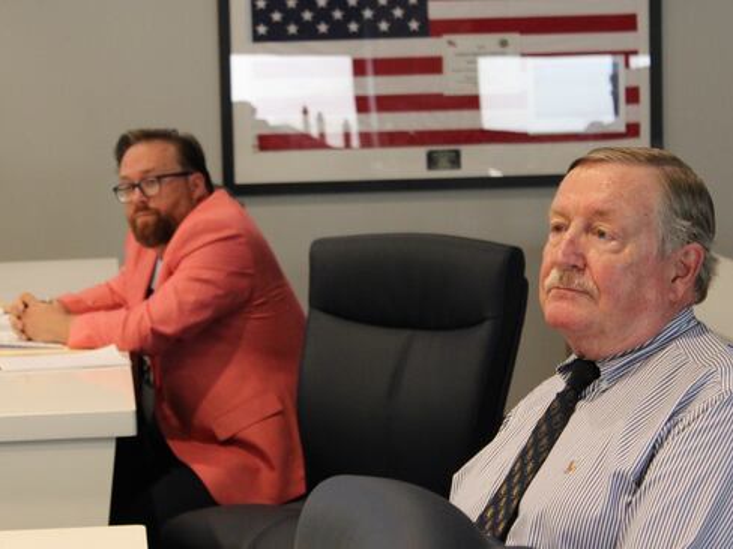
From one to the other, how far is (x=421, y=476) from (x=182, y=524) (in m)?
0.51

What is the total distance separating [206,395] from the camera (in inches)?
136

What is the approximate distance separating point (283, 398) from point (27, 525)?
1021 millimetres

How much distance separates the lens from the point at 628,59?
5555 mm

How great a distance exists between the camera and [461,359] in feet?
9.39

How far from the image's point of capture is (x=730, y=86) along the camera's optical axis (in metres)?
5.60

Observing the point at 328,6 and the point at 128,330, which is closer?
the point at 128,330

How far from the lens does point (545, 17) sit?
5514 mm

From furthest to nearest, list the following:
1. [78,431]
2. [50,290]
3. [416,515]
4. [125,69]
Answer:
1. [125,69]
2. [50,290]
3. [78,431]
4. [416,515]

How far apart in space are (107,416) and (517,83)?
3334 millimetres

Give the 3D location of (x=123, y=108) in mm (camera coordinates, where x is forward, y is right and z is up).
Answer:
(5441, -937, 641)

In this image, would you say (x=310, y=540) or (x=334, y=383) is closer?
(x=310, y=540)

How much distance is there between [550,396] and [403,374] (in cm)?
85

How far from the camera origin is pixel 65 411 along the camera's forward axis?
2565mm

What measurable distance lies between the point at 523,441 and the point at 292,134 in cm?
351

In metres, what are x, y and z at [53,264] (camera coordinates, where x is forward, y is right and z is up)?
(5.20, -1.16, 0.04)

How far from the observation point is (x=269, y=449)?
3.31 metres

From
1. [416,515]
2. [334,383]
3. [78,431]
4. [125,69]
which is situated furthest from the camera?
[125,69]

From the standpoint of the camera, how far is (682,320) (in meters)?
1.95

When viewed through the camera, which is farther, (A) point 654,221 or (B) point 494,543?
(A) point 654,221

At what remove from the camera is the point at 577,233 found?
199 cm

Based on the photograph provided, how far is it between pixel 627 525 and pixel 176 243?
2.04m

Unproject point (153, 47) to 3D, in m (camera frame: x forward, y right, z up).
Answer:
(5.42, -0.82, 0.88)
